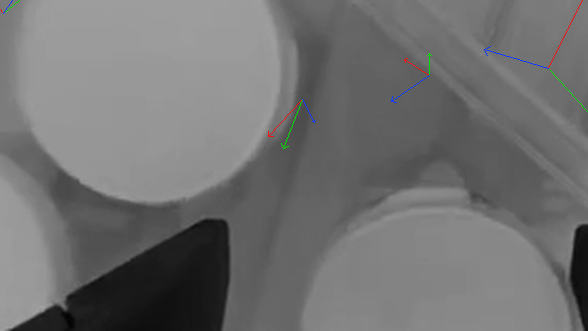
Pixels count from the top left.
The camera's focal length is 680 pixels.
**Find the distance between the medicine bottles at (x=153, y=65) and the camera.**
10.9 centimetres

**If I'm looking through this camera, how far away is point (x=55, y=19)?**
11.1 centimetres

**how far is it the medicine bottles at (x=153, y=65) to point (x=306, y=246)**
8.9 centimetres

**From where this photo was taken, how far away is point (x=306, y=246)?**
18.6 centimetres

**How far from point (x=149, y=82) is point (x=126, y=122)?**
0.8 centimetres

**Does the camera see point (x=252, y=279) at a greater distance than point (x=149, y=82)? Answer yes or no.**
yes

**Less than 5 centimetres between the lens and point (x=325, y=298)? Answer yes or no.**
no

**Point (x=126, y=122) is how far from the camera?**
11.1 centimetres

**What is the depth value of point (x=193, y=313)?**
9.0 centimetres

